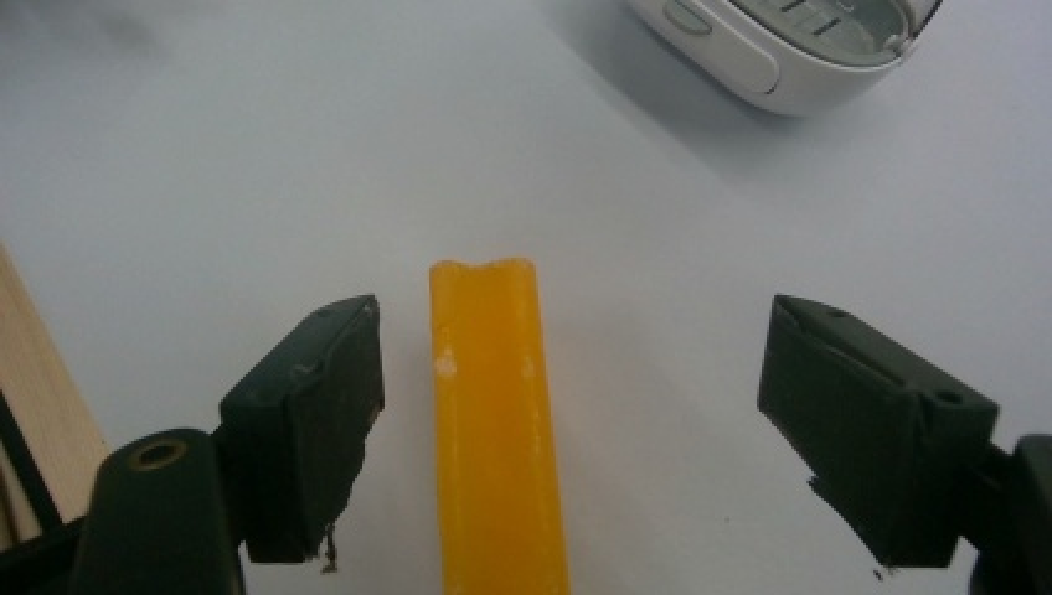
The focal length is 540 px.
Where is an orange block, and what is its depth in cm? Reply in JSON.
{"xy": [497, 420], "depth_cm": 12.9}
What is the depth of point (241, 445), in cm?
6.7
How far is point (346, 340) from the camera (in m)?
0.085
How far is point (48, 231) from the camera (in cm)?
21.3
